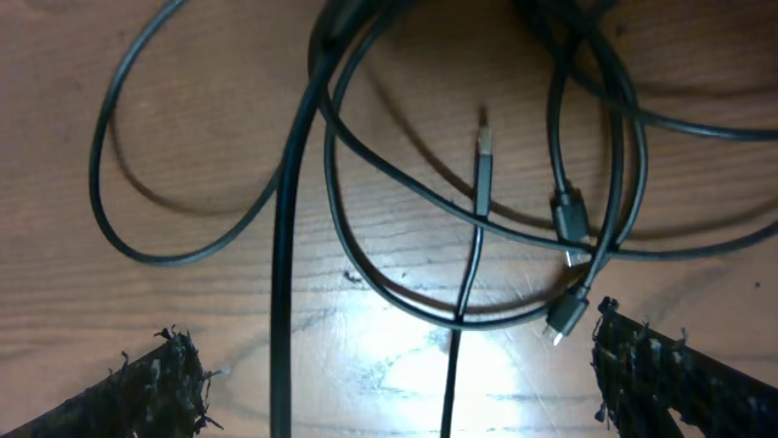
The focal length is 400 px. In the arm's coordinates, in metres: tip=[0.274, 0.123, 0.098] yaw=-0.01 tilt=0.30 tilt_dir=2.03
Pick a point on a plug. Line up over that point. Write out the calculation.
Plug: pixel (568, 309)
Where the gripper would land: (415, 251)
Error right in the picture ~ 0.072 m
Error up in the picture ~ -0.021 m
Picture right, in the arm's axes = (cos(yaw), sin(yaw)) = (cos(-0.01), sin(-0.01)) = (1.000, -0.010)
Picture up, in the arm's axes = (-sin(yaw), cos(yaw)) = (0.010, 1.000)
Move = error right * picture right + error up * picture up = 0.072 * (1.000, -0.010) + (-0.021) * (0.010, 1.000) = (0.072, -0.022) m
New position = tip + move = (0.274, 0.123) + (0.072, -0.022) = (0.346, 0.101) m
Length of the move = sqrt(0.072**2 + (-0.022)**2) = 0.075 m
Lined up before moving (within 0.02 m)? 0.075 >= 0.02, so no
